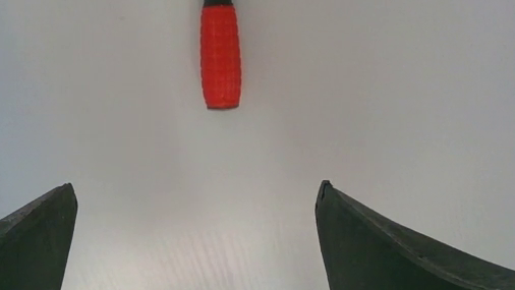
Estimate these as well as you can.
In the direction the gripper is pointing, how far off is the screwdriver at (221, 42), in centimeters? Around 11.1 cm forward.
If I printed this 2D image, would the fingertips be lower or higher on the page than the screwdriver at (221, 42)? In the 2D image, the fingertips appear lower than the screwdriver at (221, 42).
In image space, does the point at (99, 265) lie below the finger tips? Yes.
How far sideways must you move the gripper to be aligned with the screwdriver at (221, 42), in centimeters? Just about 1.4 cm right.
